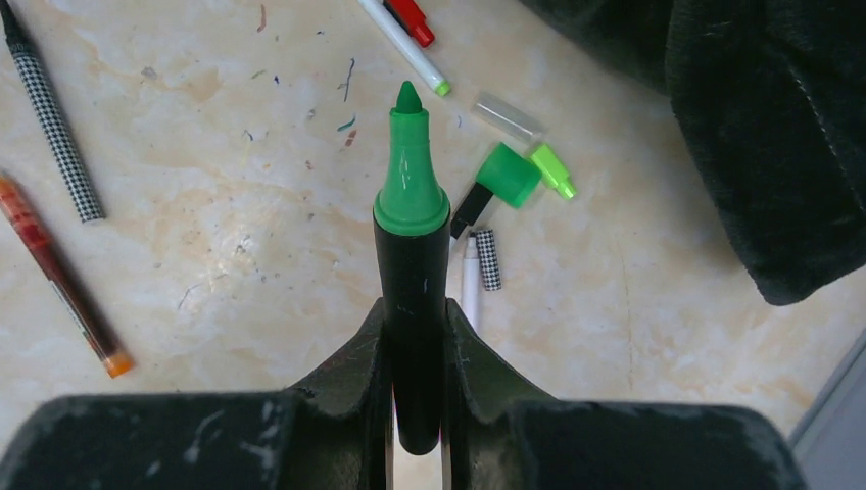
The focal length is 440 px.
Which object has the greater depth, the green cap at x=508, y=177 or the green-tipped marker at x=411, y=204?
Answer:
The green cap.
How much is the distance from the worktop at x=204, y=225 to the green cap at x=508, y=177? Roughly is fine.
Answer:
0.17 meters.
